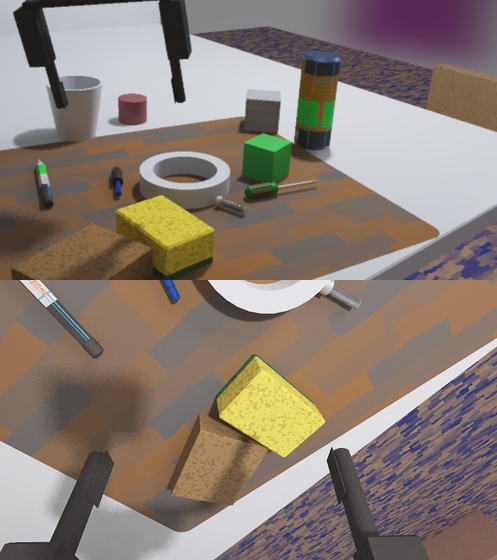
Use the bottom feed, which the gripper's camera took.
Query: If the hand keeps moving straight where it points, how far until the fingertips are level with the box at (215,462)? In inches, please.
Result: 3.2 in
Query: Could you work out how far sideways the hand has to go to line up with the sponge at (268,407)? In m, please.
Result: 0.034 m right
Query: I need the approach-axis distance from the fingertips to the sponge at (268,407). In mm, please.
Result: 91 mm
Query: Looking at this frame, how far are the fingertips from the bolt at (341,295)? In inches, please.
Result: 6.6 in
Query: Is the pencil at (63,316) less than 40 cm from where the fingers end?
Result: yes
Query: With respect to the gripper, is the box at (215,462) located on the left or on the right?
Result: left
